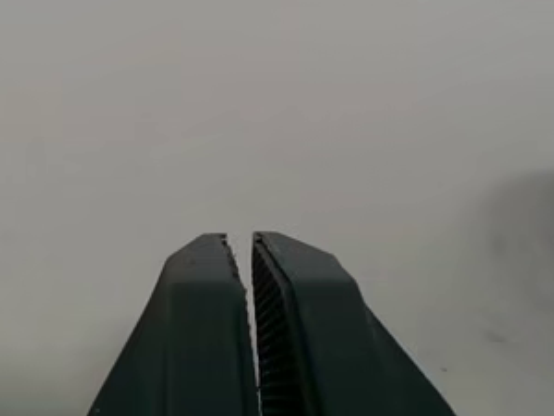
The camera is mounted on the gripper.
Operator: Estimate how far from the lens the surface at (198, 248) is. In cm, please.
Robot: 9.1 centimeters from the camera.
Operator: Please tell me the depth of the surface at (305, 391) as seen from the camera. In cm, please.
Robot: I'd say 6.8 centimeters.
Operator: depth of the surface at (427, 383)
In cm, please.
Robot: Estimated at 7.1 centimeters.
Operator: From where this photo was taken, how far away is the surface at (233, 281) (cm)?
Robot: The camera is 8.0 centimeters from the surface at (233, 281).
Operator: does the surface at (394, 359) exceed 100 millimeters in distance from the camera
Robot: no
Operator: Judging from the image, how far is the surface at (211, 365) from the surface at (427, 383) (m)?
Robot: Straight line: 0.020 meters.
